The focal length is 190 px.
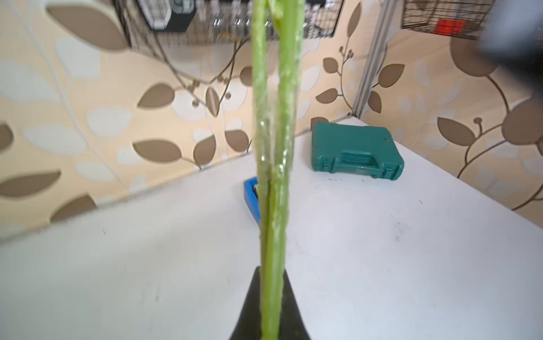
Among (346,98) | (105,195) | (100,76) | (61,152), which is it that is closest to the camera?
(100,76)

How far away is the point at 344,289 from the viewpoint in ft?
1.140

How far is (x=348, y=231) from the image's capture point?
42.9 cm

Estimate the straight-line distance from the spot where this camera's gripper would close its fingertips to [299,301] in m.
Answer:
0.298

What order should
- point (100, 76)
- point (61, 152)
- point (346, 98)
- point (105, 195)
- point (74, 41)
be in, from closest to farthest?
point (74, 41) → point (100, 76) → point (61, 152) → point (105, 195) → point (346, 98)

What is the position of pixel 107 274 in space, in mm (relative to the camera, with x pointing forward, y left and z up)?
(376, 324, -194)

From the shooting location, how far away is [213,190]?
516mm

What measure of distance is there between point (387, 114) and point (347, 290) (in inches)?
25.65

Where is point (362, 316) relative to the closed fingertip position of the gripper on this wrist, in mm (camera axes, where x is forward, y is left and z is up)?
(225, -155, -181)

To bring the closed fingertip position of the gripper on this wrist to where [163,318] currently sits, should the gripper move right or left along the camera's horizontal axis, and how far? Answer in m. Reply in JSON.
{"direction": "left", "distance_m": 0.183}

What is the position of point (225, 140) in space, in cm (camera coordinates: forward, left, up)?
(58.6, 14.0, 8.4)

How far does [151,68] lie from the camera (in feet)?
1.328

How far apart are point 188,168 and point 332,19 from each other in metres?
0.501

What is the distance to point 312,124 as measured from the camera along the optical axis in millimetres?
740

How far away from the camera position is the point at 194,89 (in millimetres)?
467

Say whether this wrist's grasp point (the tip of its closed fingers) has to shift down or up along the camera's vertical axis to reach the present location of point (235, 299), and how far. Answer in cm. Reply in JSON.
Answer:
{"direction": "down", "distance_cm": 16.7}

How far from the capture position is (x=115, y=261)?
1.287ft

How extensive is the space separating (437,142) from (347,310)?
60.4cm

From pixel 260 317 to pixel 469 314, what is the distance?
46.7cm

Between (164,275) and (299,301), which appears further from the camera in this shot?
(164,275)

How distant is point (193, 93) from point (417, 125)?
0.734 meters

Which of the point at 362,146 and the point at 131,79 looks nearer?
the point at 131,79

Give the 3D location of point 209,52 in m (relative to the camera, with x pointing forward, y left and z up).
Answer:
(0.440, 0.141, 0.254)

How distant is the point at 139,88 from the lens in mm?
413

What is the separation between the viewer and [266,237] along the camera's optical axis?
0.072m

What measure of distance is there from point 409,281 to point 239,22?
1.744ft

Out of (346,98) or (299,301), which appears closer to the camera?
(299,301)
